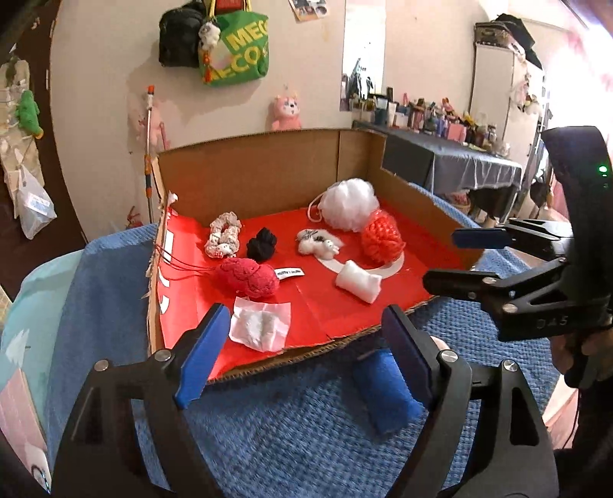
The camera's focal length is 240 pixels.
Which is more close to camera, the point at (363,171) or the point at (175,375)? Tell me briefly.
The point at (175,375) is closer to the camera.
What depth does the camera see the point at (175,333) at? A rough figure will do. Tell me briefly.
Depth: 18cm.
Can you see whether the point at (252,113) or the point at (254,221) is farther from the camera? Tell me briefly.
The point at (252,113) is deeper.
